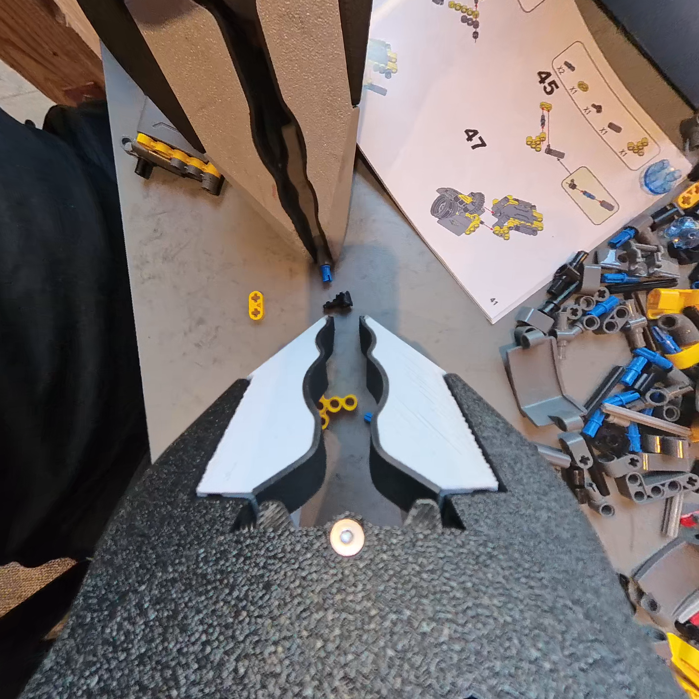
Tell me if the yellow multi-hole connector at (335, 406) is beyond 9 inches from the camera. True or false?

false

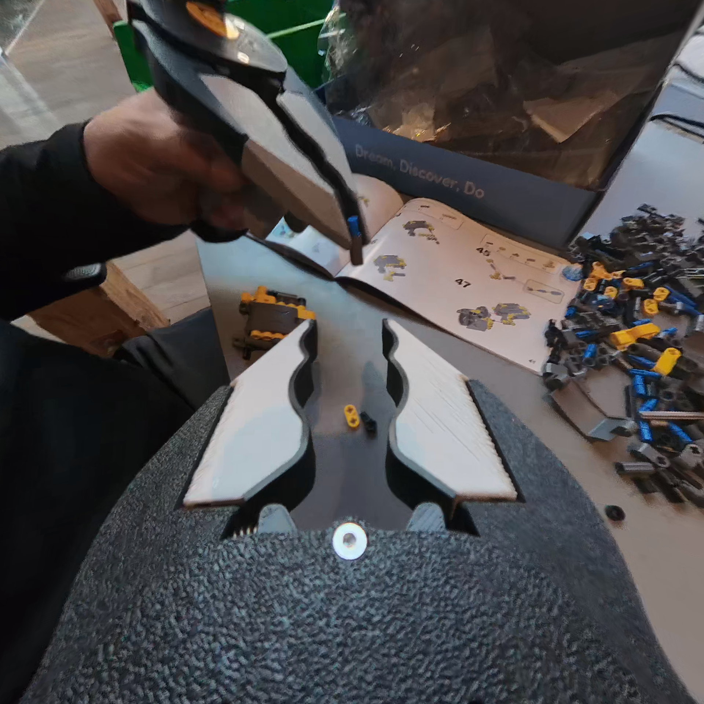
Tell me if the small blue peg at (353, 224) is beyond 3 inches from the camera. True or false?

true

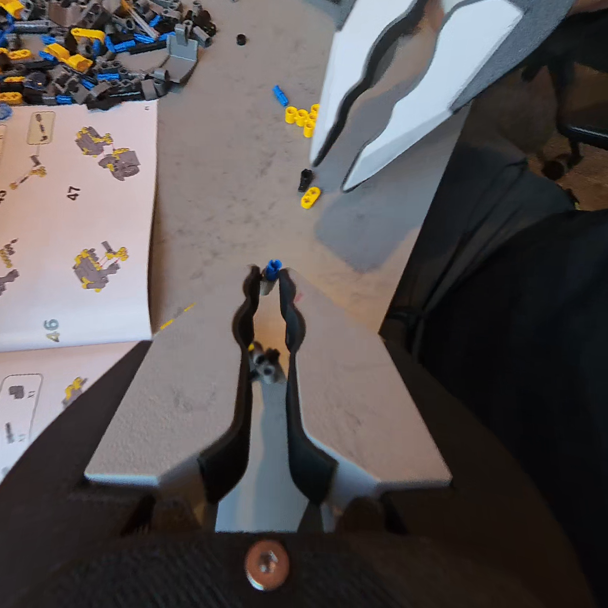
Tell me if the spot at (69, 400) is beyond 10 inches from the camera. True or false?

false

